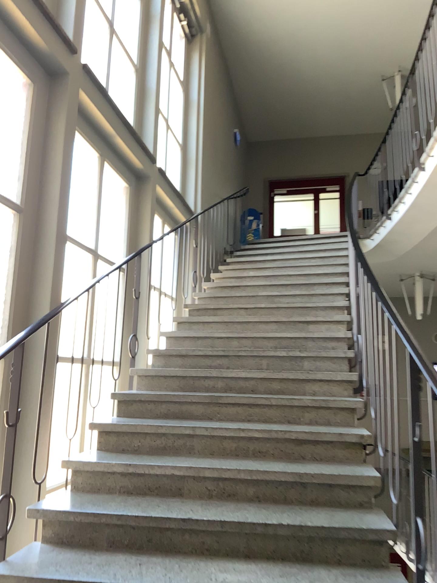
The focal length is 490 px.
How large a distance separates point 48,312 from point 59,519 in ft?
3.64

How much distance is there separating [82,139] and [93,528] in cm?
278

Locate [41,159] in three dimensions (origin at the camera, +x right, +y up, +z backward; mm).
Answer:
(-1101, 784, -3037)

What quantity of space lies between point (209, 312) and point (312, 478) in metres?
2.46

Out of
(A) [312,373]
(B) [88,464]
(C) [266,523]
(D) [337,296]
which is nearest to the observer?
(C) [266,523]

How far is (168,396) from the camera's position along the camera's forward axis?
3.32 meters

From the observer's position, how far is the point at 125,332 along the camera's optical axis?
346 centimetres

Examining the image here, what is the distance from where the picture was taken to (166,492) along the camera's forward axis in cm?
242

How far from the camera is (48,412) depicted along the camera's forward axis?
9.10 feet

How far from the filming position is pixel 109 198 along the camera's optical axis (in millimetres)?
4371

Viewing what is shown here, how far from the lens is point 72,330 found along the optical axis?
11.1ft

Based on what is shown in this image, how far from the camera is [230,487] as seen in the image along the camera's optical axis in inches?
94.3

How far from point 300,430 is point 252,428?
0.27m

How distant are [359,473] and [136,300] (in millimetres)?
1904

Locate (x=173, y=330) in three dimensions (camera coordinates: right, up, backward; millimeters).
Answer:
(-407, -410, -4449)

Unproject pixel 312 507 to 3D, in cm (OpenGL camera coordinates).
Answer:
(44, -104, -228)

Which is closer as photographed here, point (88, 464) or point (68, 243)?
point (88, 464)

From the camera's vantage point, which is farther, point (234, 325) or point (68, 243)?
point (234, 325)

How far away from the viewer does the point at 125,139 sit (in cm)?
411

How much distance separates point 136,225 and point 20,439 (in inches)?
104

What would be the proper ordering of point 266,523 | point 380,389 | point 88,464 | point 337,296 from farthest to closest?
point 337,296 → point 380,389 → point 88,464 → point 266,523

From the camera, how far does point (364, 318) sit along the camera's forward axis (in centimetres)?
322

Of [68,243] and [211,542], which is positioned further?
[68,243]
